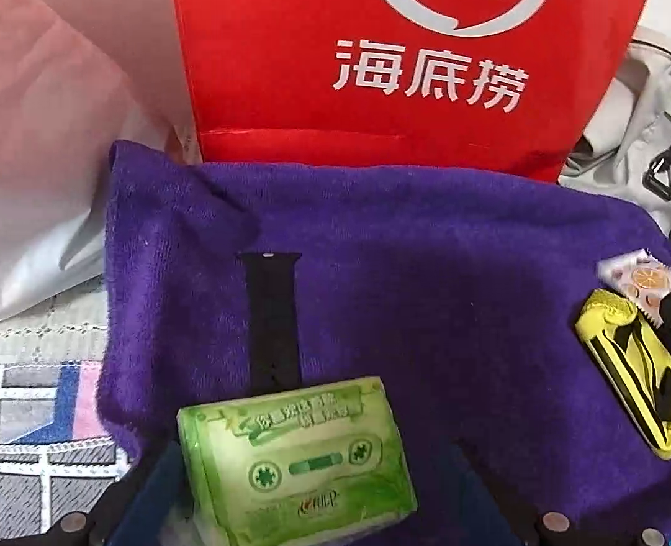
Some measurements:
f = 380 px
Camera distance of the purple towel located at (445,296)?
Answer:
0.189 m
How far from the camera would you say point (277,210) is?
Answer:
0.190 m
How far is point (155,503) from where the picture was taken?
Answer:
0.074 m
For the log: distance between point (316,248) and the purple towel located at (445,296)?
Answer:
0.070 m
How far off is point (409,91) from whoever took this picture?
Answer:
0.165 m
